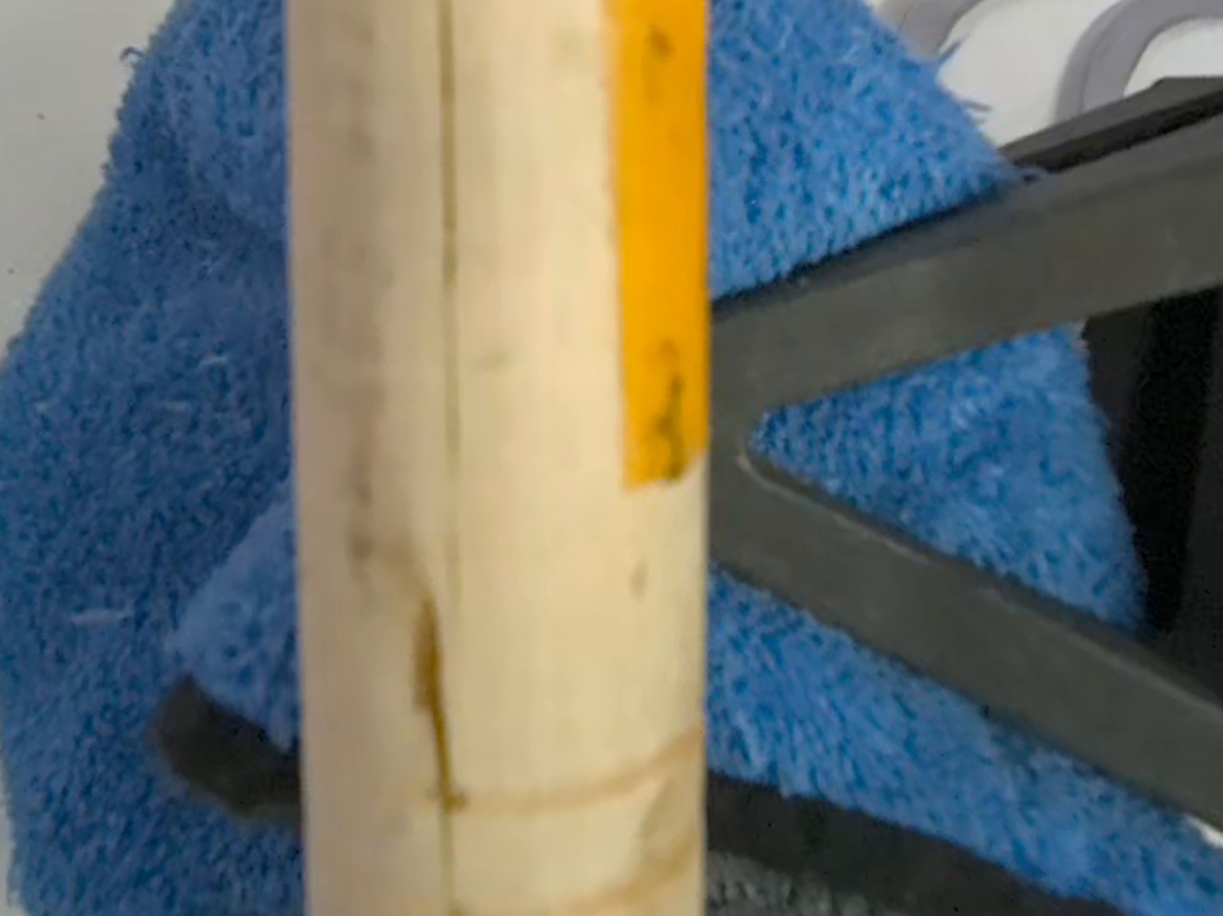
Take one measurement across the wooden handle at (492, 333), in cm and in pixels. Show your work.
Actual size ≈ 2.1 cm
Endpoints: (294, 334), (704, 332)
Size in the image = √((704 − 294)² + (334 − 332)²) = 410 px
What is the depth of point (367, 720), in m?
0.07
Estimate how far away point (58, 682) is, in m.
0.13
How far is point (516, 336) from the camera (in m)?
0.06
